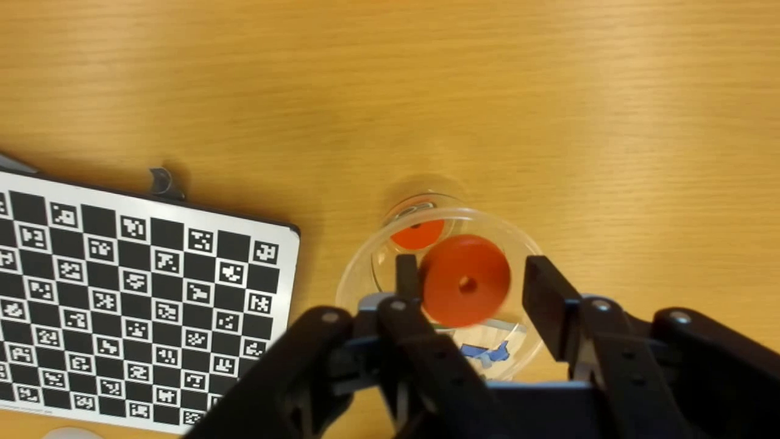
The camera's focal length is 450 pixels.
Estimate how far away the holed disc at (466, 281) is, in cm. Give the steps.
Real size ~ 3.7 cm
Edges: (464, 235), (468, 327)
Apparent size = sqrt((468 - 464)**2 + (327 - 235)**2) = 92 px
Depth = focal length * real size / apparent size = 450 * 3.7 / 92 = 18.1 cm
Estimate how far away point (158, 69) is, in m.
0.257
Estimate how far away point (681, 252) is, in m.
0.309
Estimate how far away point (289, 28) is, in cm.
25.1
